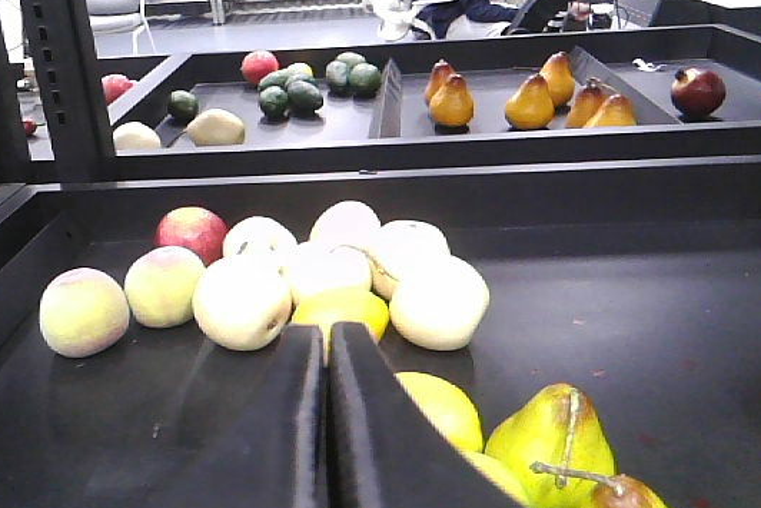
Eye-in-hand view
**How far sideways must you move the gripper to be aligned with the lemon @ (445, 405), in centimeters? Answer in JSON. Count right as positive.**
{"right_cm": 8.2}

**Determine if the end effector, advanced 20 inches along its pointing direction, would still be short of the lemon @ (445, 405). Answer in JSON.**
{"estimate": false}

